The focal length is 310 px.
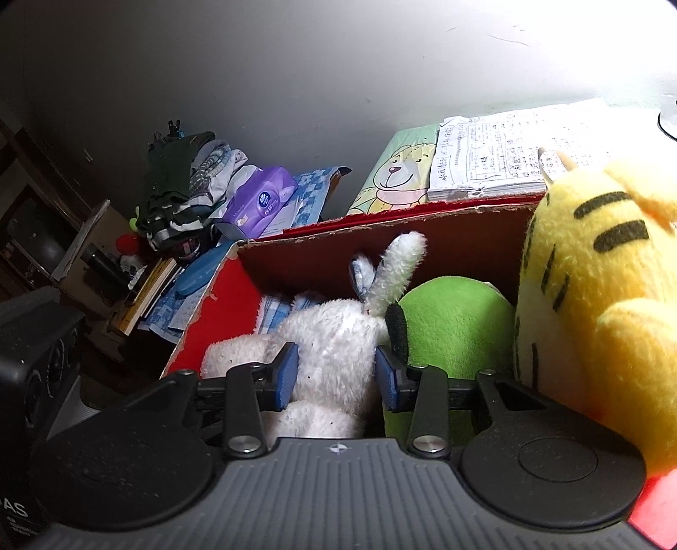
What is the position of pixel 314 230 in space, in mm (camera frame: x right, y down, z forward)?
(-18, -30, 212)

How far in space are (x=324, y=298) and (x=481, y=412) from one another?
188 mm

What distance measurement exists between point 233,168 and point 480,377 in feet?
2.231

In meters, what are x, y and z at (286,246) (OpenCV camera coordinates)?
(-0.039, -0.021, 0.225)

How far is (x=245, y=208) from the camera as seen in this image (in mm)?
535

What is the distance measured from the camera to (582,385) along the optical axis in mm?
60

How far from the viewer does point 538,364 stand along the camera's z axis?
0.084m

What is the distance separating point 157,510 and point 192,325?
195 mm

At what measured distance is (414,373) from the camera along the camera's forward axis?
0.095 m

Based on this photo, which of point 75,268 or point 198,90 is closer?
point 198,90

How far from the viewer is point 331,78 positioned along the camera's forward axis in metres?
0.517

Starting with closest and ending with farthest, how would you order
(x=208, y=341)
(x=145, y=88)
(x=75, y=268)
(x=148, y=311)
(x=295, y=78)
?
(x=208, y=341)
(x=295, y=78)
(x=148, y=311)
(x=145, y=88)
(x=75, y=268)

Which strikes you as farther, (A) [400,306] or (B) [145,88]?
(B) [145,88]

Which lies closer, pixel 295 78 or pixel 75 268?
pixel 295 78

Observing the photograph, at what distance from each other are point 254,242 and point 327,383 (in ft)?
0.459

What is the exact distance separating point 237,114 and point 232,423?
30.66 inches

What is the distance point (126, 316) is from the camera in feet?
2.048

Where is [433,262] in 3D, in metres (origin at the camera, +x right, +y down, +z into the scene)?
(0.055, -0.008, 0.184)

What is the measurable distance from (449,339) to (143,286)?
2.488 ft

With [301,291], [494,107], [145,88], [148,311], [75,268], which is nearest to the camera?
[301,291]

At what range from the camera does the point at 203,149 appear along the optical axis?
1.993 ft

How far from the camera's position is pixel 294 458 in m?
0.053

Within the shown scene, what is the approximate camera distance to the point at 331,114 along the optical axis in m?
0.588
